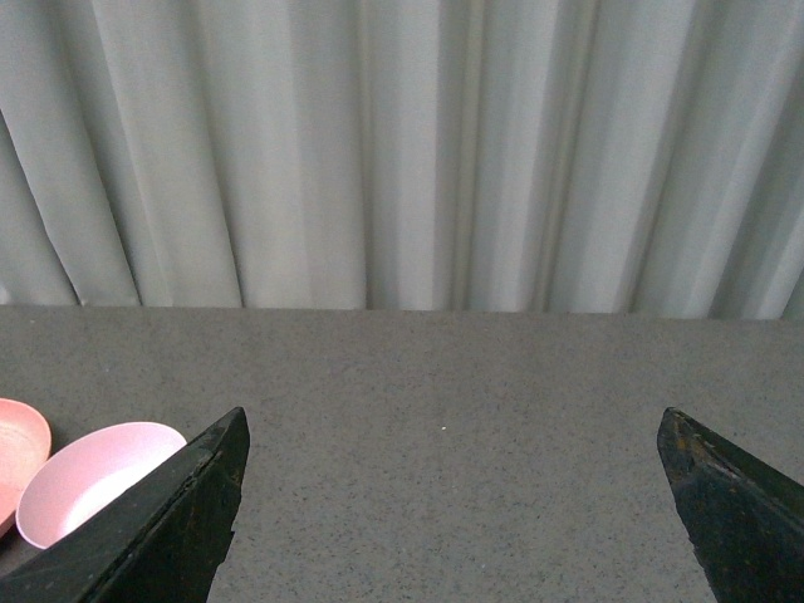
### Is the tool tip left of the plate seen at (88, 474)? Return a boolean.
false

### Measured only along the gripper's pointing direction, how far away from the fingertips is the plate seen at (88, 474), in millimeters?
218

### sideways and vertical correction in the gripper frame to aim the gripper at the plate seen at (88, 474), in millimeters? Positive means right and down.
[-277, 265]

